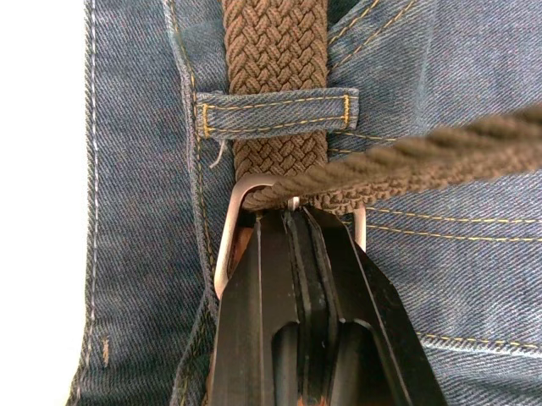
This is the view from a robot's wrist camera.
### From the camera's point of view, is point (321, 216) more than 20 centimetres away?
No.

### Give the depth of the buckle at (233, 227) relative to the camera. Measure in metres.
Approximately 0.092 metres.

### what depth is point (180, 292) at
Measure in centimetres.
Roughly 9.3 centimetres.

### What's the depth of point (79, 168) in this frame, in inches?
That's 3.9 inches.

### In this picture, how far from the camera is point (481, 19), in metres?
The depth is 0.110 metres.

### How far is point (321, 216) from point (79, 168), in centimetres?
Looks like 7.3 centimetres.

